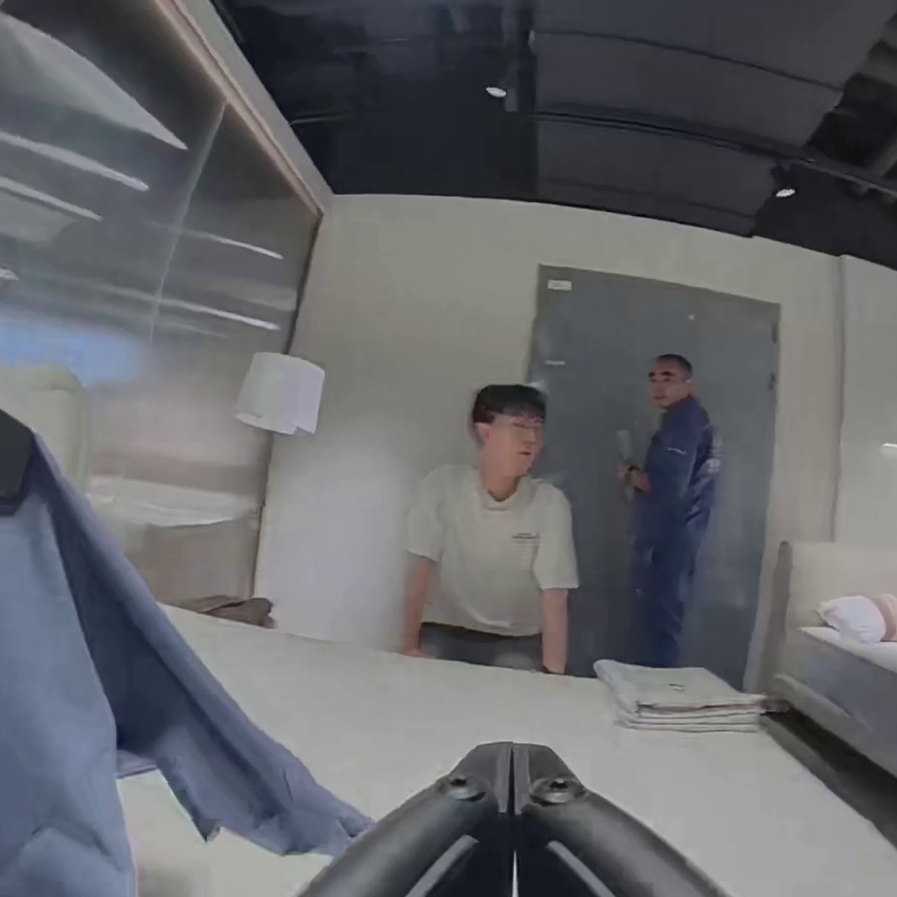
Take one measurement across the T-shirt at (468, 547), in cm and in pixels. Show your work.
Actual size ≈ 47.2 cm
Edge pixels: (406, 536), (576, 566)
Size in the image = √((576 - 406)² + (566 - 536)²) = 173 px
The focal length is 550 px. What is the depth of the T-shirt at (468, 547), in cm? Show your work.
Distance from the camera = focal length × actual size / size in the image = 550 × 47.2 / 173 = 150.1 cm
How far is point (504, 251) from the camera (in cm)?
291.8
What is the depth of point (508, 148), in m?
2.933
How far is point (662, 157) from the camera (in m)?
2.383
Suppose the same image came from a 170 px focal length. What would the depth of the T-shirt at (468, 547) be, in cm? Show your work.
Distance from the camera = focal length × actual size / size in the image = 170 × 47.2 / 173 = 46.4 cm
